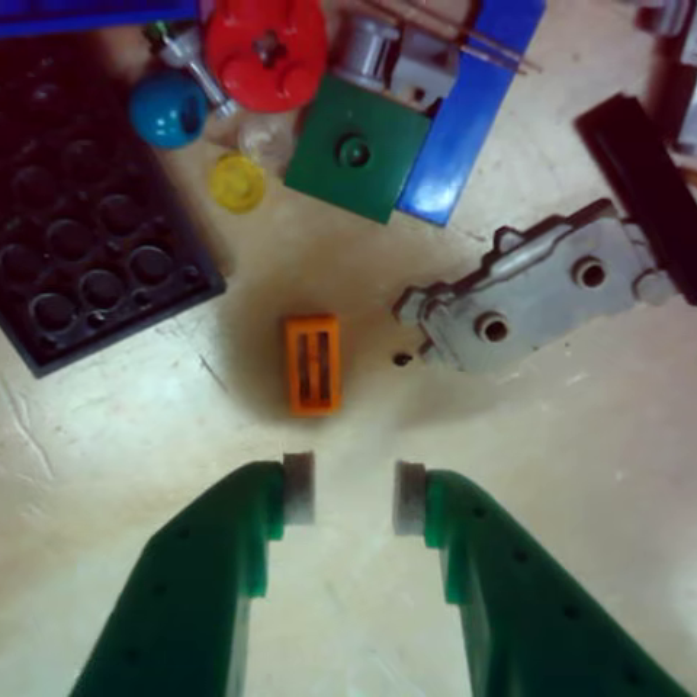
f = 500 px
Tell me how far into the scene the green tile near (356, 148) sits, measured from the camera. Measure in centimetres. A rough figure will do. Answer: 10 centimetres
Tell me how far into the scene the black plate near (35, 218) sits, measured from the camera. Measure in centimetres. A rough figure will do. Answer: 10 centimetres
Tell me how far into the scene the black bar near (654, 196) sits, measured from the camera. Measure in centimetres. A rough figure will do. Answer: 10 centimetres
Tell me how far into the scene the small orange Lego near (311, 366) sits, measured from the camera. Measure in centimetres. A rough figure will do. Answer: 11 centimetres
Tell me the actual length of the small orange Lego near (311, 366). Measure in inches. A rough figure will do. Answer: 1 inch
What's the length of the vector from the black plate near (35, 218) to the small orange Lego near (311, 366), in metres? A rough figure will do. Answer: 0.06 metres
